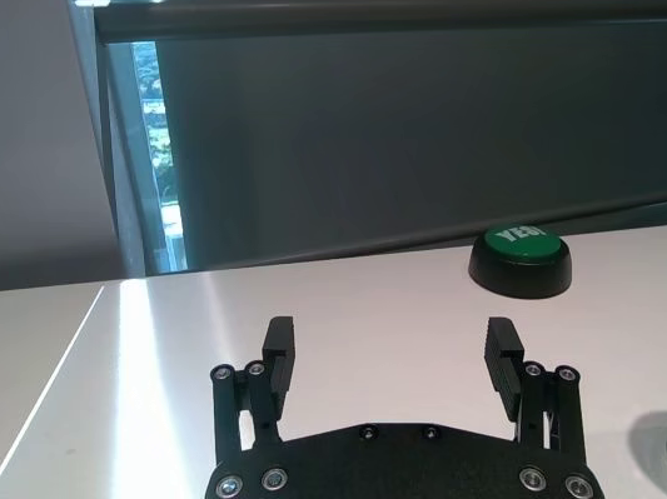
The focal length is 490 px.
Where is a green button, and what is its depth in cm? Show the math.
Location: (528, 243)
Opposite edges: (484, 238), (560, 246)
Apparent size = √((560 − 484)² + (246 − 238)²) = 76 px
Actual size ≈ 6.3 cm
Depth = focal length × actual size / apparent size = 490 × 6.3 / 76 = 40.6 cm
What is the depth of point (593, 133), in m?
1.136
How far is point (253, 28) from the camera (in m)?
0.606
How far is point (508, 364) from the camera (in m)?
0.148
